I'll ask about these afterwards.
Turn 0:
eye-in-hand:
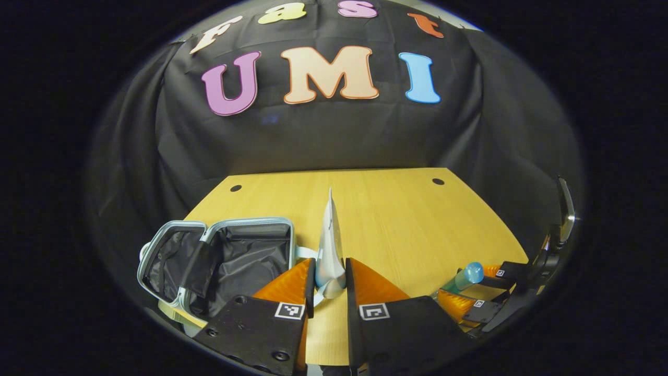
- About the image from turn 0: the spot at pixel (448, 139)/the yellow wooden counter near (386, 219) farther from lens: the spot at pixel (448, 139)
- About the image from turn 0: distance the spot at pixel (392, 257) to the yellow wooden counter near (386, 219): 134 mm
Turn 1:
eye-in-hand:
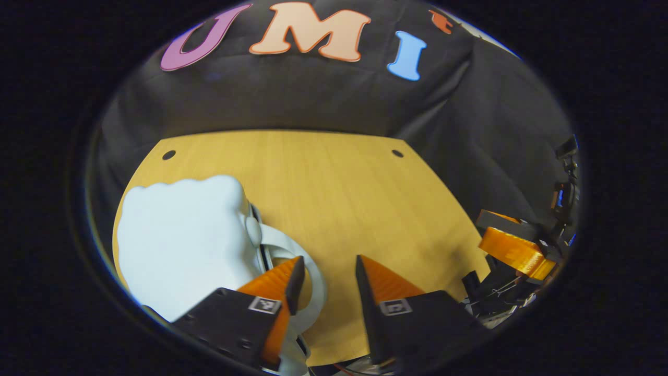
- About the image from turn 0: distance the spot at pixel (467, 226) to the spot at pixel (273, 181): 723 mm
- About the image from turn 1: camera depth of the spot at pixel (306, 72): 383 mm
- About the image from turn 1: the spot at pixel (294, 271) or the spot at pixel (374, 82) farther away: the spot at pixel (374, 82)
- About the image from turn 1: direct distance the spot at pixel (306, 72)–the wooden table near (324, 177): 374 mm
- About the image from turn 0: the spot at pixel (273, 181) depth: 650 mm
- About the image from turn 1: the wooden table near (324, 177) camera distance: 431 mm
